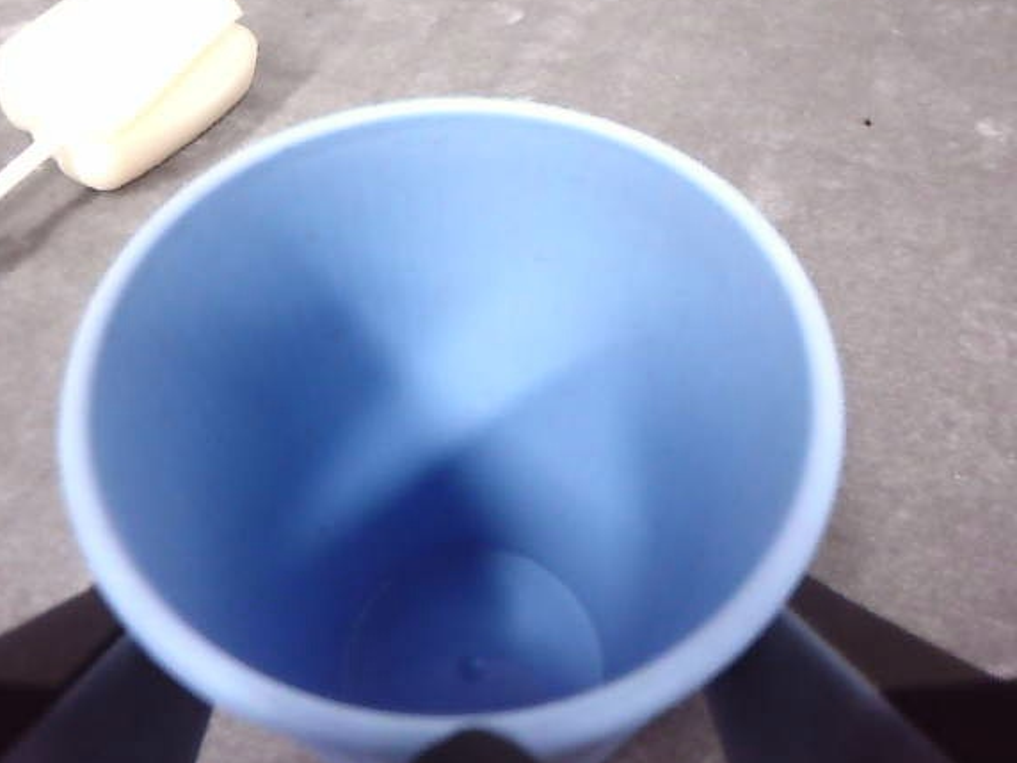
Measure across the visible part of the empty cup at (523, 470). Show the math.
Real size: about 7.9 cm
Edges: (118, 259), (783, 606)
Size in pixels = sqrt((783 - 118)^2 + (606 - 259)^2) = 750 px
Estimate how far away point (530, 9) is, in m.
0.332
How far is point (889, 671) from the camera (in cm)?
8.5
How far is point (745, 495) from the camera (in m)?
0.093
